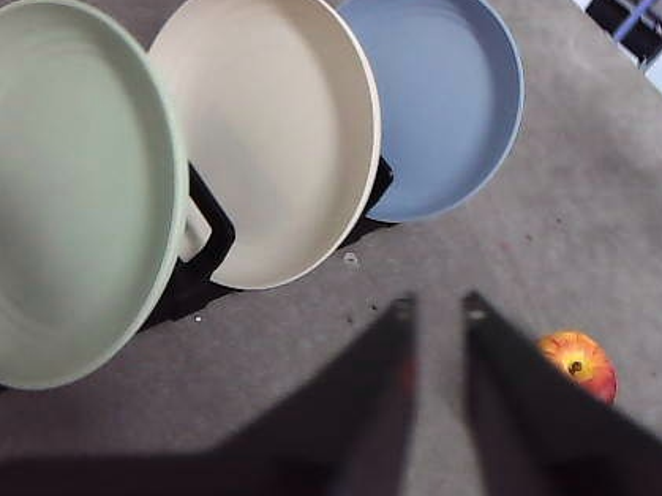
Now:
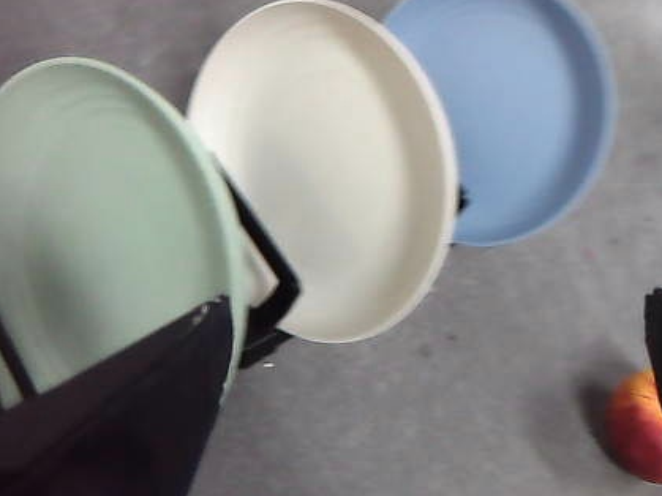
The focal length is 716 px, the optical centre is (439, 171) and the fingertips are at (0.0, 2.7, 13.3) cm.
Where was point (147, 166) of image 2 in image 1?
[104, 102]
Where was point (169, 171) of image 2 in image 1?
[124, 107]
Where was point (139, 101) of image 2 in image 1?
[103, 38]
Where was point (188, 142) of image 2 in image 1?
[148, 70]
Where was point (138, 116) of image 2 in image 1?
[99, 56]
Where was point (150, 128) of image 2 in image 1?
[110, 68]
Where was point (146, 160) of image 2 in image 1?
[103, 96]
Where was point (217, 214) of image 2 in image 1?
[170, 138]
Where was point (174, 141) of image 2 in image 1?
[133, 73]
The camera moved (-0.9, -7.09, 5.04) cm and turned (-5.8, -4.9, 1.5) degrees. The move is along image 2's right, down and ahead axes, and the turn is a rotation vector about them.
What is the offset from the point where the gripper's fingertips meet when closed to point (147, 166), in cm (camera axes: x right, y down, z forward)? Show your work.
In image 1: (104, 102)
Lens distortion: small
Corrected for the turn = (104, 102) rotated by (5.8, 4.9, -1.5) degrees = (169, 40)
Disparity in y = 40 − 166 = -126 px
Pixels from centre = 40 − 171 = -131 px
Depth = (focal length × move down − pixels from centre × move ahead) ÷ disparity = (716 × (-7.09) − (-131) × 5.04) ÷ (-126) = (-5076.44 − (-660.24)) ÷ (-126) = -4416.2 ÷ (-126) = 35.0 cm
Right of the camera = (x − centre x) × depth ÷ focal length = (147 − 439) × 35.0 ÷ 716 = -14.3 cm
Down from the camera = (y − centre y) × depth ÷ focal length = (166 − 171) × 35.0 ÷ 716 = -0.2 cm
Offset = (right, down, depth) − fingertips = (-14.3, -0.2, 35.0) − (0.0, 2.7, 13.3) = (-14.3, -2.9, 21.7) cm
Is that point where the fingertips would close? no
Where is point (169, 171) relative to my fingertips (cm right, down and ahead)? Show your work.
In image 1: (124, 107)
Lens distortion: small
Corrected for the turn = (124, 107) rotated by (5.8, 4.9, -1.5) degrees = (189, 44)
Disparity in y = 44 − 171 = -127 px
Pixels from centre = 44 − 171 = -127 px
Depth = (focal length × move down − pixels from centre × move ahead) ÷ disparity = (716 × (-7.09) − (-127) × 5.04) ÷ (-127) = (-5076.44 − (-640.08)) ÷ (-127) = -4436.36 ÷ (-127) = 34.9 cm
Right of the camera = (x − centre x) × depth ÷ focal length = (169 − 439) × 34.9 ÷ 716 = -13.2 cm
Down from the camera = (y − centre y) × depth ÷ focal length = (171 − 171) × 34.9 ÷ 716 = 0.0 cm
Offset = (right, down, depth) − fingertips = (-13.2, 0.0, 34.9) − (0.0, 2.7, 13.3) = (-13.2, -2.7, 21.6) cm
Is that point where the fingertips would close? no
